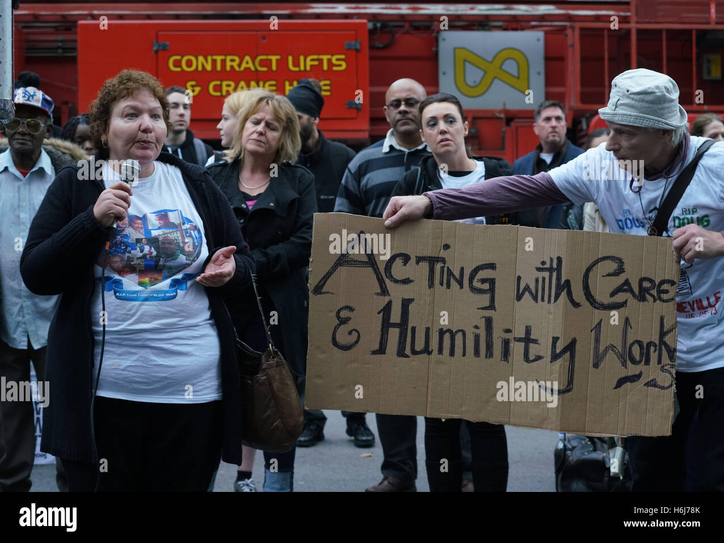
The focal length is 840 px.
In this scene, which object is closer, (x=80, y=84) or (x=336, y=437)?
(x=336, y=437)

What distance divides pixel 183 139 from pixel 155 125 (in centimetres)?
338

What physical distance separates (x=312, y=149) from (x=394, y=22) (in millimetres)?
3181

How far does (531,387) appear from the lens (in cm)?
275

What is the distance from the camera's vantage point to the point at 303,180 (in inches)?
165

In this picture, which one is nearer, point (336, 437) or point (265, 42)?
point (336, 437)

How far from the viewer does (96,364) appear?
2.64 meters

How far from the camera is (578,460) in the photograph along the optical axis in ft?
13.3

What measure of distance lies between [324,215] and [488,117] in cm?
548

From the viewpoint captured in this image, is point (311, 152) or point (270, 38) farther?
point (270, 38)

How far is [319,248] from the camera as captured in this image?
2.79 m

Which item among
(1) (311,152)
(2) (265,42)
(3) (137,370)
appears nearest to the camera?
(3) (137,370)

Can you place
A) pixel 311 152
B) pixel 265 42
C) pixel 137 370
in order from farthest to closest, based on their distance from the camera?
pixel 265 42 > pixel 311 152 > pixel 137 370

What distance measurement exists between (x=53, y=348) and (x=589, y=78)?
7061 millimetres

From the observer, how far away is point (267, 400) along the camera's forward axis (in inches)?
110

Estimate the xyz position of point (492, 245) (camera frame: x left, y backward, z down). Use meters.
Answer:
(-0.43, -2.79, -0.08)

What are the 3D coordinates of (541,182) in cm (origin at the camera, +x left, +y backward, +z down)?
(-63, -298, -31)

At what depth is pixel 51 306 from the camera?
4133 millimetres

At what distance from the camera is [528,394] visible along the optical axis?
2.75m

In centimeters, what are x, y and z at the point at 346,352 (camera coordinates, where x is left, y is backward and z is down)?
(5, -278, 27)

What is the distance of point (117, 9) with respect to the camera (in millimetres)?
8306

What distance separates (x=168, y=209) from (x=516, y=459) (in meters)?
3.38

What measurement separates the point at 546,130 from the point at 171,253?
440 cm
